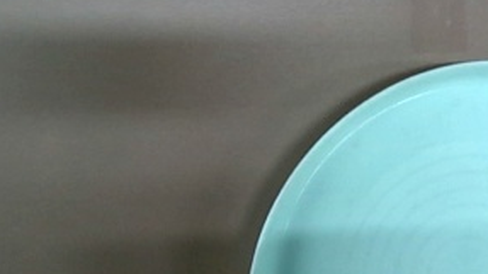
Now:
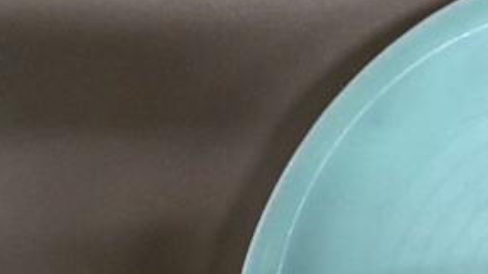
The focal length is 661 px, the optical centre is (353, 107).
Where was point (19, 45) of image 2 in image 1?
[145, 77]
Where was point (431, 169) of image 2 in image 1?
[386, 178]
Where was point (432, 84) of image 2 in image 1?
[392, 124]
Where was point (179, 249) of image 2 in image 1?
[223, 211]
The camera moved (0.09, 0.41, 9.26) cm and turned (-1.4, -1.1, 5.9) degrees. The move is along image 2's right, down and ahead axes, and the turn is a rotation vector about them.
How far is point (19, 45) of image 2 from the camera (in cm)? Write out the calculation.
In image 1: (145, 77)
Lens distortion: small
Corrected for the turn = (145, 77) rotated by (1.4, 1.1, -5.9) degrees = (156, 82)
Shift in x = 156 - 19 = 137 px
Pixels from centre = 156 - 353 = -197 px
Depth = (focal length · move right - pixels from centre · move ahead) / shift = (661 · 0.09 - (-197) · 9.26) / 137 = (59.49 - (-1824.22)) / 137 = 1883.71 / 137 = 13.7 cm
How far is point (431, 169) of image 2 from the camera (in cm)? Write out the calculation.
In image 1: (386, 178)
Lens distortion: small
Corrected for the turn = (386, 178) rotated by (1.4, 1.1, -5.9) degrees = (405, 157)
Shift in x = 405 - 431 = -26 px
Pixels from centre = 405 - 353 = 52 px
Depth = (focal length · move right - pixels from centre · move ahead) / shift = (661 · 0.09 - 52 · 9.26) / (-26) = (59.49 - 481.52) / (-26) = -422.03 / (-26) = 16.2 cm
